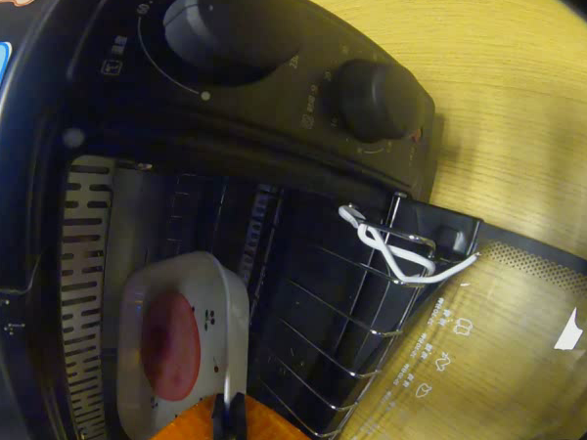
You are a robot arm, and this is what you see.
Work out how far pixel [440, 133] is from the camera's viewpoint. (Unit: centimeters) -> 15.9 centimeters
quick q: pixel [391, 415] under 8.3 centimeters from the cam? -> no
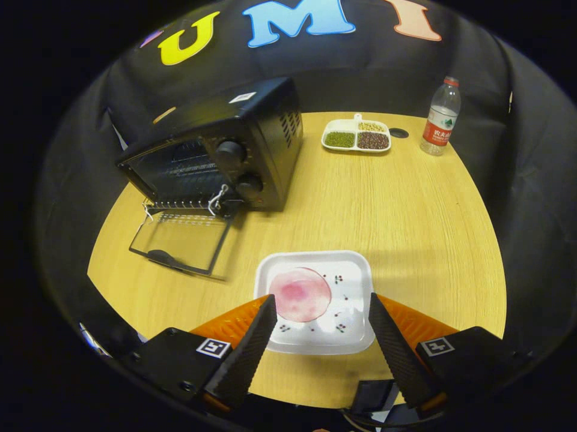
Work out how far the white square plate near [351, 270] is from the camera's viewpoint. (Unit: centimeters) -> 23.0 centimeters
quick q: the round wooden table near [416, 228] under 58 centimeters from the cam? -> yes
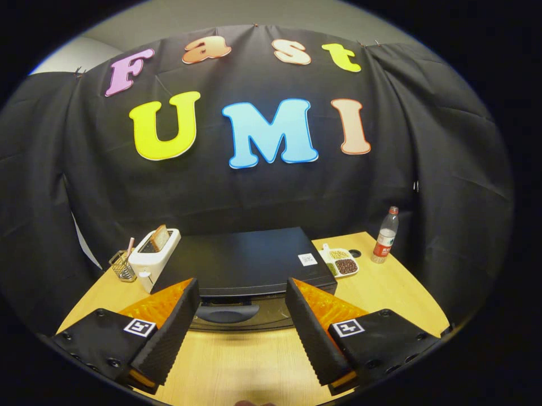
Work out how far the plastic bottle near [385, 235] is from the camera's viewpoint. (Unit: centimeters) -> 43.1 centimeters
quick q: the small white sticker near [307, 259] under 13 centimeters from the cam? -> no
